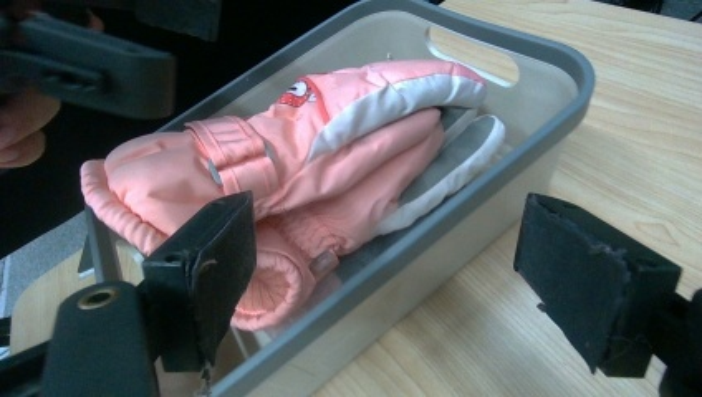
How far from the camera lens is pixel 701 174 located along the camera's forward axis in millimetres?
218

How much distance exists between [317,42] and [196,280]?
0.256 meters

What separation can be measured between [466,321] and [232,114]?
216 mm

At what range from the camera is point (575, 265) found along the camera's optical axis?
2.91 inches

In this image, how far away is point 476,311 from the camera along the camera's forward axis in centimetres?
20.8

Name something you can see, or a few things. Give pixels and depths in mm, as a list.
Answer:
- grey tub (528, 141): 159 mm

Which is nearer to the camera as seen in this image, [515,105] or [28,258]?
[515,105]

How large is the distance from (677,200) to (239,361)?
0.285 meters

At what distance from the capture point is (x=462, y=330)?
8.04 inches

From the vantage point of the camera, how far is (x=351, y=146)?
6.49 inches

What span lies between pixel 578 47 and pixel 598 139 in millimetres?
111

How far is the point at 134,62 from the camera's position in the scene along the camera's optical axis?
0.365 feet

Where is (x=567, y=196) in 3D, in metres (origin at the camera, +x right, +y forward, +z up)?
(0.142, 0.234, 0.001)

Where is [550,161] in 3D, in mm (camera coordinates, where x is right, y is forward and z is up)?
(109, 196, 20)

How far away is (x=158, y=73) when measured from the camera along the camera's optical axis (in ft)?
0.382

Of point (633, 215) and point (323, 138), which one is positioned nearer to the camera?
point (323, 138)

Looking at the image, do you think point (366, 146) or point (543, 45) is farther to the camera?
point (543, 45)

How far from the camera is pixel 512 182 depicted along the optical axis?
0.178m
